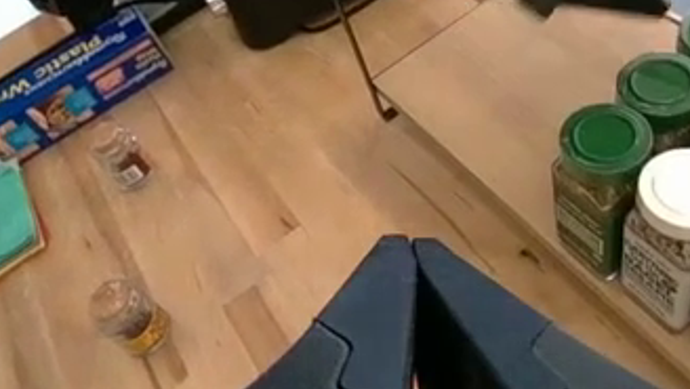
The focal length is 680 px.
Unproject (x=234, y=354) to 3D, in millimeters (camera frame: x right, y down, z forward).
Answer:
(-81, 117, 509)

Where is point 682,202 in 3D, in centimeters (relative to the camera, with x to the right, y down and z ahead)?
(15.3, 0.3, 30.8)

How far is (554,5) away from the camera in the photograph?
0.992 feet

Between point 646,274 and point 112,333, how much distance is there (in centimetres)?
36.8

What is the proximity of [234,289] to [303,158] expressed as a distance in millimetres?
130

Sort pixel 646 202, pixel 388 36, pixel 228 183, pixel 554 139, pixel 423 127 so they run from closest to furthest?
pixel 646 202 → pixel 554 139 → pixel 423 127 → pixel 228 183 → pixel 388 36

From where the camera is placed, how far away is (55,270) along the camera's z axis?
0.608m

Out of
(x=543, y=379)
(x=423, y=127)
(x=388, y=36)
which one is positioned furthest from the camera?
(x=388, y=36)

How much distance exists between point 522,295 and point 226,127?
324 millimetres

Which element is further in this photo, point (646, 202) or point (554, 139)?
point (554, 139)

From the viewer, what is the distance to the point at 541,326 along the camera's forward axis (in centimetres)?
7.4

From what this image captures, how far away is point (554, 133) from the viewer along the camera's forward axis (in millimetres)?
482

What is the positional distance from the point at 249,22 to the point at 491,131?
0.966 feet

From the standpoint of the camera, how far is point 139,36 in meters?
0.682

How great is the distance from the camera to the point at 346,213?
1.813 ft

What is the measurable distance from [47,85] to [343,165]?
31.9 centimetres

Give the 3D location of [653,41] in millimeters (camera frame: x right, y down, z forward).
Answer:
(231, -116, 501)

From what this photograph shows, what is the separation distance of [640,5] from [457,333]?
0.355m

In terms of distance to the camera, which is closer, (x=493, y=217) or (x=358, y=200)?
(x=493, y=217)

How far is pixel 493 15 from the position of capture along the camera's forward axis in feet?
1.851

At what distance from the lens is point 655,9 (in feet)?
1.229

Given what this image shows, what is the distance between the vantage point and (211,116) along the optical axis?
0.664 m

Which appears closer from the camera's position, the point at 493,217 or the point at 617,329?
the point at 617,329
